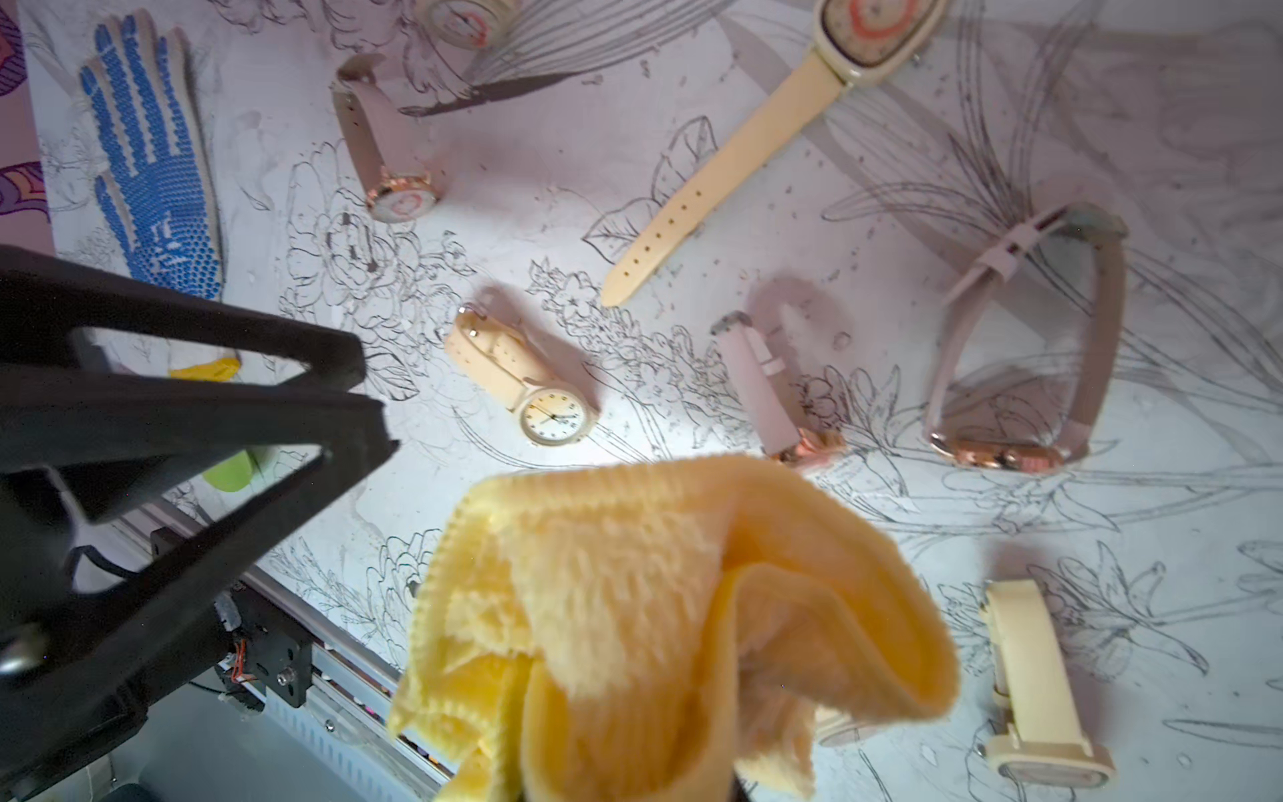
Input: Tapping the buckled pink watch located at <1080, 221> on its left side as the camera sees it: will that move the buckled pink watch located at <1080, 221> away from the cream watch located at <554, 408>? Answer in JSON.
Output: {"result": "yes"}
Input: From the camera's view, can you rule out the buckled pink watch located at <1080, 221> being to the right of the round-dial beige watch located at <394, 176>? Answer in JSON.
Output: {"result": "no"}
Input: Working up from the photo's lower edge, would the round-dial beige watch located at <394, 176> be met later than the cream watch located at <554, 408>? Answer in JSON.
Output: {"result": "yes"}
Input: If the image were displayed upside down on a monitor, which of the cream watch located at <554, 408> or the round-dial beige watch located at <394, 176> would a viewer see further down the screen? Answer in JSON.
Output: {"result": "the round-dial beige watch"}
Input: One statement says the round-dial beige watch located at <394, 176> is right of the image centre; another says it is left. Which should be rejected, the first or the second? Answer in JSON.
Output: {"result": "the first"}
